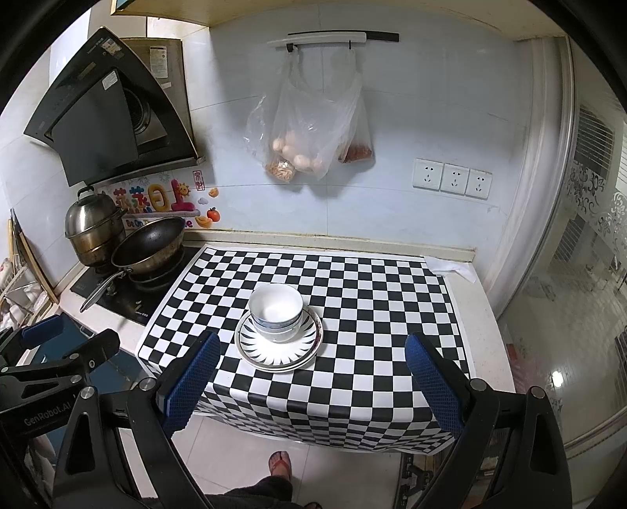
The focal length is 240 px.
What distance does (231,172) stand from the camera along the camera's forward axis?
677 mm

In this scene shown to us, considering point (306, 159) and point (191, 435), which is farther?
point (191, 435)

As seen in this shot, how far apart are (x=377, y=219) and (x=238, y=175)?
443 mm

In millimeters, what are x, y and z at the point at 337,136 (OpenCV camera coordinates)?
(58, -296, 490)

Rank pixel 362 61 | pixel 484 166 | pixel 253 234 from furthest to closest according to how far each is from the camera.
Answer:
1. pixel 253 234
2. pixel 484 166
3. pixel 362 61

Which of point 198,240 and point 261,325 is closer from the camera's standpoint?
point 261,325

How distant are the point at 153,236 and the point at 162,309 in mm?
319

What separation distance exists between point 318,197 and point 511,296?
66.1cm

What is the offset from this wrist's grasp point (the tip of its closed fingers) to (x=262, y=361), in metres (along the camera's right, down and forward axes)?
(-0.098, 0.150, 0.309)

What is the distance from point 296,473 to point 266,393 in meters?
0.72

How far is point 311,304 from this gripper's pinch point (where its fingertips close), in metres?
0.47

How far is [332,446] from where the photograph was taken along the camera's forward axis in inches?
21.90

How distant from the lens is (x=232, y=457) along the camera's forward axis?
0.79m

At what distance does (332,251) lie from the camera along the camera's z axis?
2.496ft

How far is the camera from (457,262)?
2.220 ft

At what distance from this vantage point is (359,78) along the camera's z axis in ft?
1.31

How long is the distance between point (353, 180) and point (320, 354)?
456 mm

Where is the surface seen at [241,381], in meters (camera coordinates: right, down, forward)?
(-0.142, 0.231, 0.431)

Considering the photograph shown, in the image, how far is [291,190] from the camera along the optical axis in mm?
687

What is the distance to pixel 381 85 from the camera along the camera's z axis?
1.462ft

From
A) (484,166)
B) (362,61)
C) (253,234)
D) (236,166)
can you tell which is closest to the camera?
(362,61)

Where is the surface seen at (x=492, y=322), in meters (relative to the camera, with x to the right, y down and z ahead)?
(0.478, 0.148, 0.498)

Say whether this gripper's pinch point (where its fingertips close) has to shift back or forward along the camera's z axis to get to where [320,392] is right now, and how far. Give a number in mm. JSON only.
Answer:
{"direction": "forward", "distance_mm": 284}

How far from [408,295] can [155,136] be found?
2.823 feet

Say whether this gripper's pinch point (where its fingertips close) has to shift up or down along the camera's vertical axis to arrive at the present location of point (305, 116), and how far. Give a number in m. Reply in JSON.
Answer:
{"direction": "up", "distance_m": 0.388}

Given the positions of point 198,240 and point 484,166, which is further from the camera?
point 198,240

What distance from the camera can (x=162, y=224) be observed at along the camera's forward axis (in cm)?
73.6
